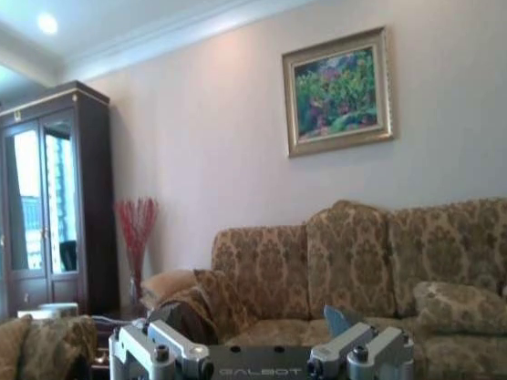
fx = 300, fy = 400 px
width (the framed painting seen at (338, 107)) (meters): 0.783
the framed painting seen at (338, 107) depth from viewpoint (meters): 2.326
